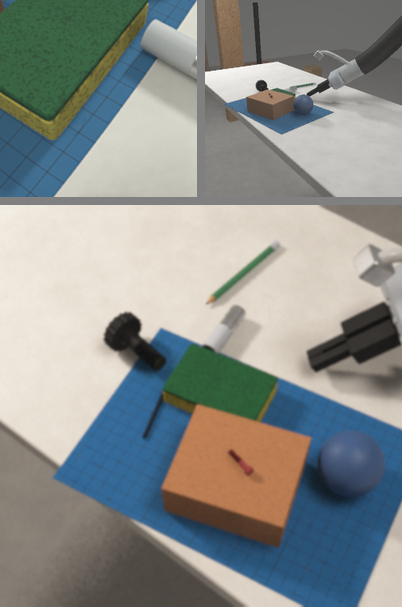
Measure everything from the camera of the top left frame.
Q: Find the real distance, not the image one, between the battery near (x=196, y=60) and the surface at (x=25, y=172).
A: 115 millimetres
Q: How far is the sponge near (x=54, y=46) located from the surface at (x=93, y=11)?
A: 35 millimetres
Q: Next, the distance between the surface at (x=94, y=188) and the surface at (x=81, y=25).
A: 91 millimetres
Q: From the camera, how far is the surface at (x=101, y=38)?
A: 179 millimetres
